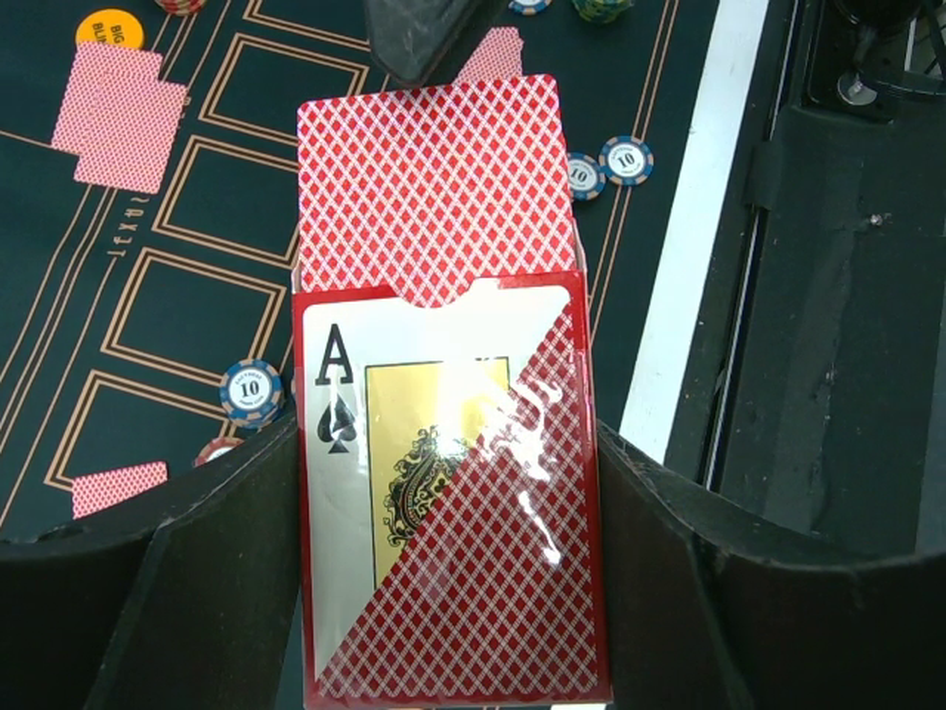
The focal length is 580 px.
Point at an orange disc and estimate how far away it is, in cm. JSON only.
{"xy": [111, 27], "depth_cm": 43.9}
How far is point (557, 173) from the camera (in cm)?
13.2
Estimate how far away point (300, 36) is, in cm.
44.4
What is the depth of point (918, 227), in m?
0.42
